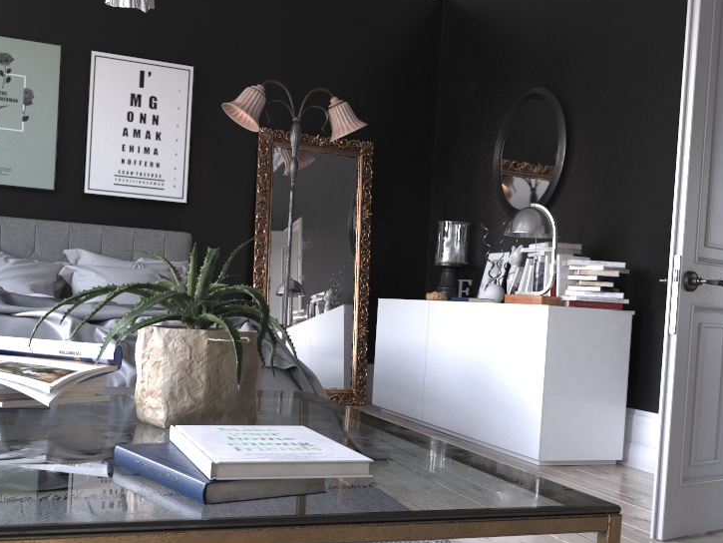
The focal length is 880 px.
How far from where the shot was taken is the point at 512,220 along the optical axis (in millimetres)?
5122

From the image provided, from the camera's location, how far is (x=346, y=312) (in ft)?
23.9

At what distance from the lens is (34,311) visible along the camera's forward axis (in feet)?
13.8

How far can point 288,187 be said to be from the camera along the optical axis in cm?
721

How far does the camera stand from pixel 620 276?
5.23 meters

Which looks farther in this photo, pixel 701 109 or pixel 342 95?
pixel 342 95

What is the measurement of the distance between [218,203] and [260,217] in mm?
348

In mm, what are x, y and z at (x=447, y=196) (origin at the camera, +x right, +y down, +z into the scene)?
(718, -626, 7451)

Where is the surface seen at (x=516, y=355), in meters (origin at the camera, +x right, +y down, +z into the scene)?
(0.88, 0.48, 5.01)

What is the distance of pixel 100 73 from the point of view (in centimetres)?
671

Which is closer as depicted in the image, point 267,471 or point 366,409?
point 267,471

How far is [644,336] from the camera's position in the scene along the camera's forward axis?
196 inches

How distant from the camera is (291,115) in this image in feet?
23.9

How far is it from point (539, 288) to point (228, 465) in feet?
14.6

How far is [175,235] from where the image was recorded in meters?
6.79

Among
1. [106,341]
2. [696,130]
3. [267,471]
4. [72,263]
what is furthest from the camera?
[72,263]

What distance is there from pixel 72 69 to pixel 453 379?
12.0 feet

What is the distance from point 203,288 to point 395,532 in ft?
2.51

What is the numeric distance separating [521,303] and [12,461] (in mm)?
4062

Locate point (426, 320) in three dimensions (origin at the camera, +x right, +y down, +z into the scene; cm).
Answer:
(45, 34, 614)

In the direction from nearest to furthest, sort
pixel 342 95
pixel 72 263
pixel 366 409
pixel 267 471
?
pixel 267 471 < pixel 72 263 < pixel 366 409 < pixel 342 95

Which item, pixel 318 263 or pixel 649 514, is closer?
pixel 649 514

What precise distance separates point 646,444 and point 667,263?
101cm
